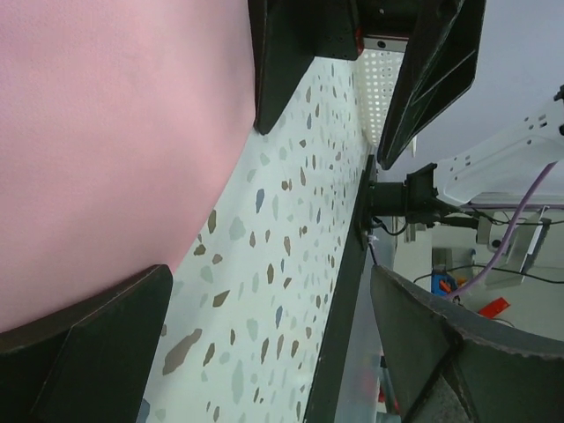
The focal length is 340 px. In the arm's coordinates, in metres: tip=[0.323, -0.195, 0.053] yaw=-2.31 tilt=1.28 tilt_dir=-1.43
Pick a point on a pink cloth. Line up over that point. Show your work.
Pink cloth: at (128, 94)
Spot straight below the gripper: (178, 263)
Offset right in the image ~ -0.032 m
Offset up in the image ~ 0.072 m
Image right, in the arm's axes = (cos(yaw), sin(yaw)) = (cos(-2.31), sin(-2.31)) = (-0.674, -0.739)
Image up, in the arm's axes = (-sin(yaw), cos(yaw)) = (0.739, -0.674)
Move = offset right * image right + offset up * image up = -0.032 * (-0.674, -0.739) + 0.072 * (0.739, -0.674) = (0.075, -0.025) m
New position = tip + move = (0.323, -0.195) + (0.075, -0.025) = (0.398, -0.220) m
Distance to move = sqrt(0.075**2 + (-0.025)**2) = 0.079 m
Lined up before the move (within 0.02 m)? 0.079 >= 0.02, so no
